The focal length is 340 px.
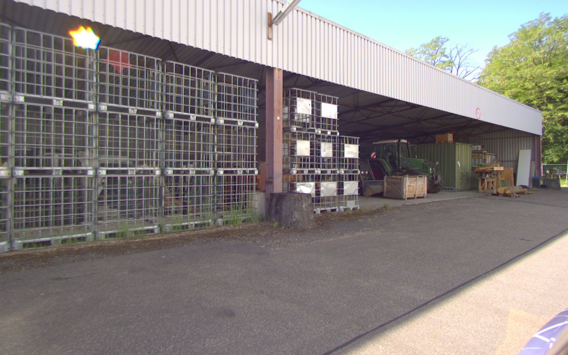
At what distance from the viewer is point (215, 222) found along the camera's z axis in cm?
789

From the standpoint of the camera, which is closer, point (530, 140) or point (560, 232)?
point (560, 232)

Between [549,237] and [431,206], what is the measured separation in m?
5.46

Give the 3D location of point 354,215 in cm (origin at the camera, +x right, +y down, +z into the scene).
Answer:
(203, 105, 1003)

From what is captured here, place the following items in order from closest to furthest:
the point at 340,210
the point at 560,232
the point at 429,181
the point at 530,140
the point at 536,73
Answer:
the point at 560,232, the point at 340,210, the point at 429,181, the point at 530,140, the point at 536,73

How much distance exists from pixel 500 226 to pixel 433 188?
11024 mm

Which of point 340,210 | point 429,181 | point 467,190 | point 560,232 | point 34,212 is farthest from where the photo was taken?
point 467,190

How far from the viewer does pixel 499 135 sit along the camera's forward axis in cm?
2875

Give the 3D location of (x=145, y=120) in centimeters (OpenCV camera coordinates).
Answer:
(-304, -120, 738)

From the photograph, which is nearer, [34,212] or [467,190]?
[34,212]

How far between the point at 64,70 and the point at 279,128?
4.91 meters

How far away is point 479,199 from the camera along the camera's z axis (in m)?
15.8

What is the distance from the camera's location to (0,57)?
5.06 metres

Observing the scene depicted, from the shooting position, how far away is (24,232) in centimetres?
544

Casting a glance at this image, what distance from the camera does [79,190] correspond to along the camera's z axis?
7.18 meters

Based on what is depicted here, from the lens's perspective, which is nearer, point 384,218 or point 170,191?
point 170,191

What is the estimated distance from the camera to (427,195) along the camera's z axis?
16743 mm

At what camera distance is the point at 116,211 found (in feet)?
24.8

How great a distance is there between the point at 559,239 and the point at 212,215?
7.44m

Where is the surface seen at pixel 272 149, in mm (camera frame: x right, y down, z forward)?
(-313, -728, 9127)

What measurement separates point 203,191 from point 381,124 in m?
21.9

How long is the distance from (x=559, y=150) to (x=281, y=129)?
1447 inches

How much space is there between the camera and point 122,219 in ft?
25.2
